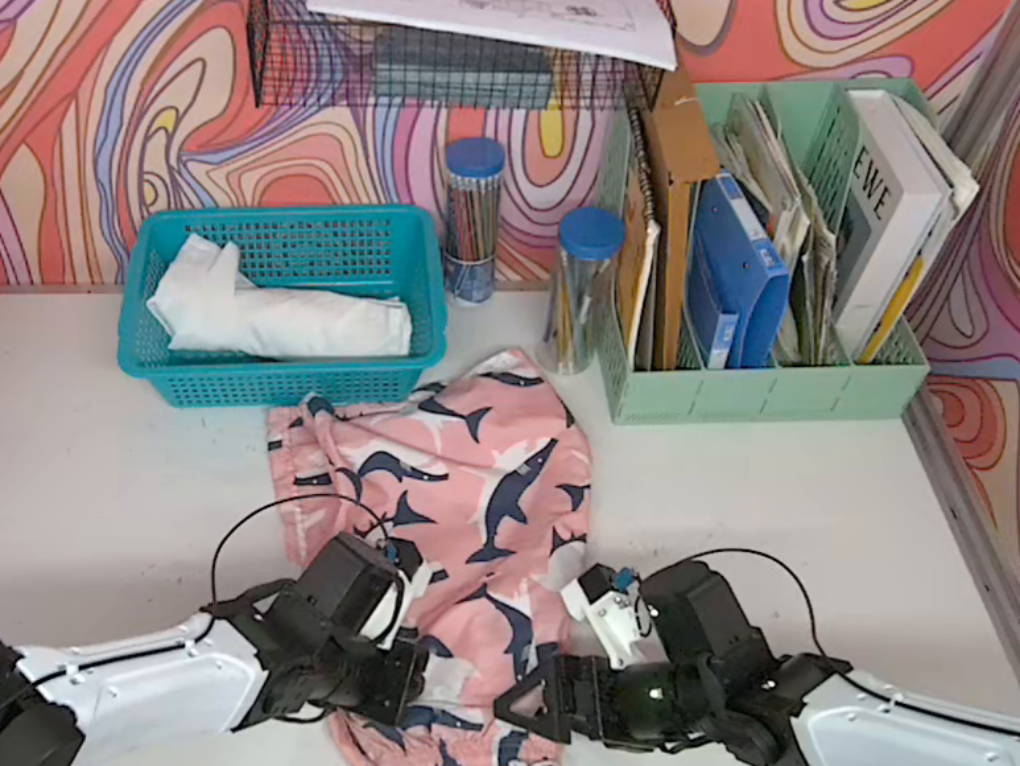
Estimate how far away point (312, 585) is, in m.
0.710
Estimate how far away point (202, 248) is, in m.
1.166
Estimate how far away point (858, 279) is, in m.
1.019
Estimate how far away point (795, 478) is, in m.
1.040
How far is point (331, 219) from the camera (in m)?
1.175
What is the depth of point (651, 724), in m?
0.756
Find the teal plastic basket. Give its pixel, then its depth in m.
(224, 304), 1.121 m
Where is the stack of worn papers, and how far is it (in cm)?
(813, 324), 101.9 cm
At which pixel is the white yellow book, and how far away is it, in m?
(911, 188), 0.944 m
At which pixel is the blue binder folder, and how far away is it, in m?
(740, 272), 0.970 m
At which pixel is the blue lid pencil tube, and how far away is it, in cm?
(471, 205), 110.9 cm
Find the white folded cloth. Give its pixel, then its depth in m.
(203, 301), 1.117 m
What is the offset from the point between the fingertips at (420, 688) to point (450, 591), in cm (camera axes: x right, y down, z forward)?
3.3, -7.3, 7.2
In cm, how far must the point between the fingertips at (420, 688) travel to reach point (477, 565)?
14.7
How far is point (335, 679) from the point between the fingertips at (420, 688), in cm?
16.4
